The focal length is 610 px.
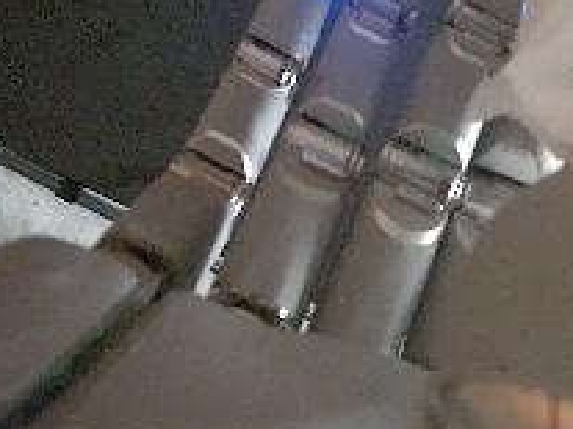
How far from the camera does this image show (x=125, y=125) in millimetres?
741

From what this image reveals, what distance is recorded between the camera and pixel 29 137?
2.526ft

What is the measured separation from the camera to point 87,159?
30.91 inches

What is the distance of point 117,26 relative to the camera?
64.5cm

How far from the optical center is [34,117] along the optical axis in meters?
0.750

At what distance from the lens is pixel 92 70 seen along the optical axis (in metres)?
0.690
